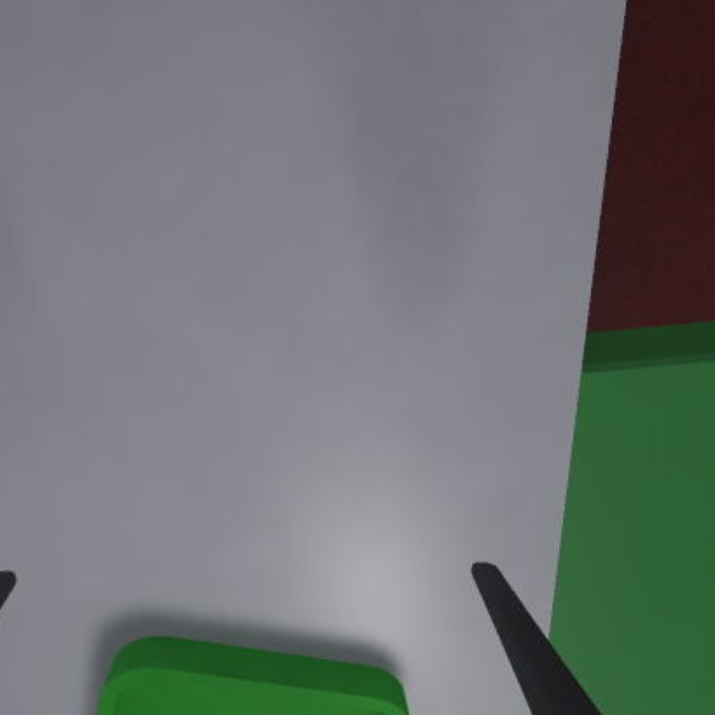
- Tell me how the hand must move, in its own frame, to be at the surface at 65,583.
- The TCP reaches the surface at 65,583 after a tool-frame translation of 7.0 cm to the left, 5.1 cm down and 5.0 cm forward.
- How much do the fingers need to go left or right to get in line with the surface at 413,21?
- To line the gripper up with the surface at 413,21, it needs to move 4.2 cm to the right.
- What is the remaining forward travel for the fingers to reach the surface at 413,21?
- Counting only the direction the gripper points, the surface at 413,21 is ahead of the jaw tips by 4.6 cm.
